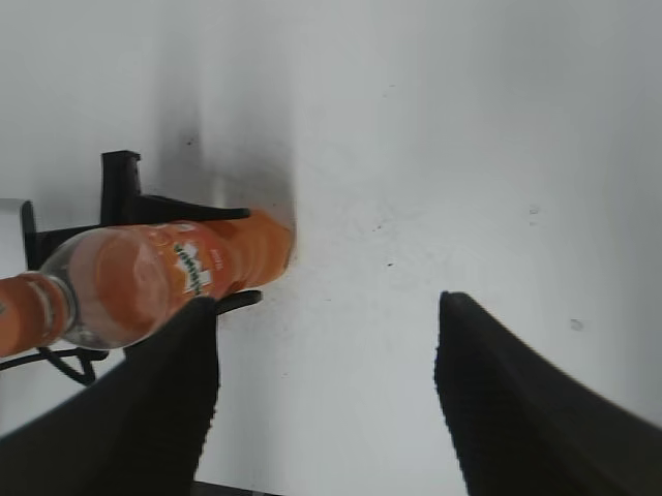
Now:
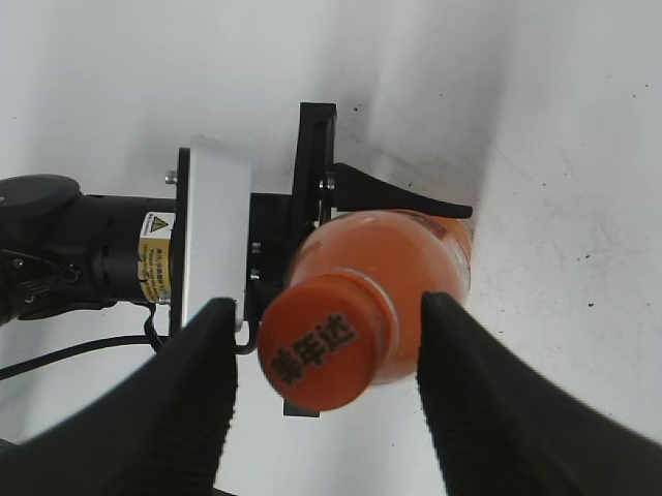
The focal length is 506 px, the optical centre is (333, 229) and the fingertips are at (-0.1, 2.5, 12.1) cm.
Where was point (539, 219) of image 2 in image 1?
[339, 205]
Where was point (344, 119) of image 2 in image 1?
[182, 152]
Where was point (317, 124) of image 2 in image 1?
[118, 168]
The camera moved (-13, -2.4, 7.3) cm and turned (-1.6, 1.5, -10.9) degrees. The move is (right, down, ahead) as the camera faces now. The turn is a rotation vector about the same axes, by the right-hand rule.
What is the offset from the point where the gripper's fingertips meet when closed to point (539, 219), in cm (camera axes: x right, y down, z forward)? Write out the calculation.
Match in image 1: (339, 205)
Lens distortion: small
Corrected for the turn = (339, 205) rotated by (1.6, -1.5, 10.9) degrees = (332, 191)
Shift in x = 332 - 539 = -207 px
Pixels from centre = 332 - 333 = -1 px
Depth = (focal length * move right - pixels from centre * move ahead) / shift = (506 * (-13) - (-1) * 7.3) / (-207) = (-6578 - (-7.3)) / (-207) = -6570.7 / (-207) = 31.7 cm
Right of the camera = (x - centre x) * depth / focal length = (539 - 333) * 31.7 / 506 = 12.9 cm
Down from the camera = (y - centre y) * depth / focal length = (219 - 229) * 31.7 / 506 = -0.6 cm
From the fingertips = (right, down, depth) - fingertips = (12.9, -0.6, 31.7) - (-0.1, 2.5, 12.1) = (13.0, -3.1, 19.6) cm
Between the fingers? no
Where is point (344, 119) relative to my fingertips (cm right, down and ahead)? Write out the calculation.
Match in image 1: (182, 152)
Lens distortion: small
Corrected for the turn = (182, 152) rotated by (1.6, -1.5, 10.9) degrees = (186, 108)
Shift in x = 186 - 344 = -158 px
Pixels from centre = 186 - 333 = -147 px
Depth = (focal length * move right - pixels from centre * move ahead) / shift = (506 * (-13) - (-147) * 7.3) / (-158) = (-6578 - (-1073.1)) / (-158) = -5504.9 / (-158) = 34.8 cm
Right of the camera = (x - centre x) * depth / focal length = (344 - 333) * 34.8 / 506 = 0.8 cm
Down from the camera = (y - centre y) * depth / focal length = (119 - 229) * 34.8 / 506 = -7.6 cm
From the fingertips = (right, down, depth) - fingertips = (0.8, -7.6, 34.8) - (-0.1, 2.5, 12.1) = (0.9, -10.1, 22.7) cm
Between the fingers? no
